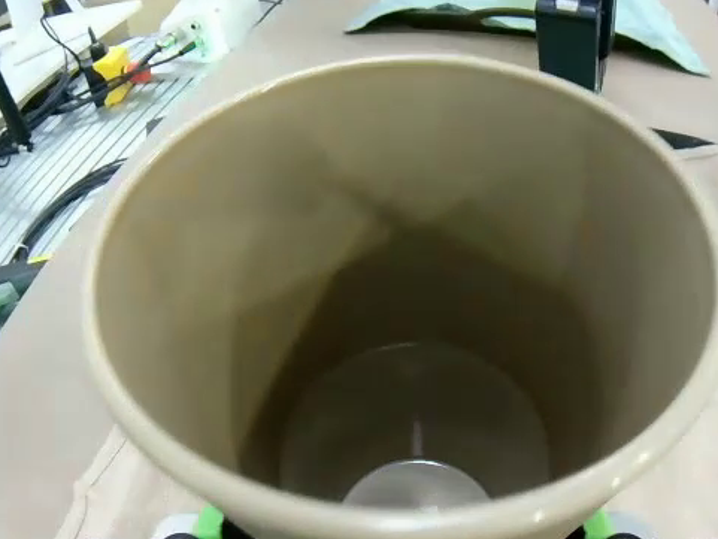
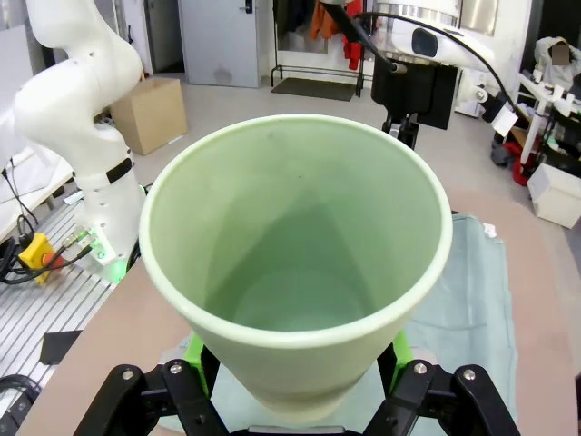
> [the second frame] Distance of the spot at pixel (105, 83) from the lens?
16.7 inches
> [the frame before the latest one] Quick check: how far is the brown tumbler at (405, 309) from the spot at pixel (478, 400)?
1.5 inches
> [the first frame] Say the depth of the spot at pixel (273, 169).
4.6 inches
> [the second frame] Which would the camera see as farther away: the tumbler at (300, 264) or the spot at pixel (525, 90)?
The spot at pixel (525, 90)
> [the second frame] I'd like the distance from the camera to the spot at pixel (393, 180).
4.1 inches
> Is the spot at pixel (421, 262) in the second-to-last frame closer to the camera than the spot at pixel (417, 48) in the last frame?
Yes
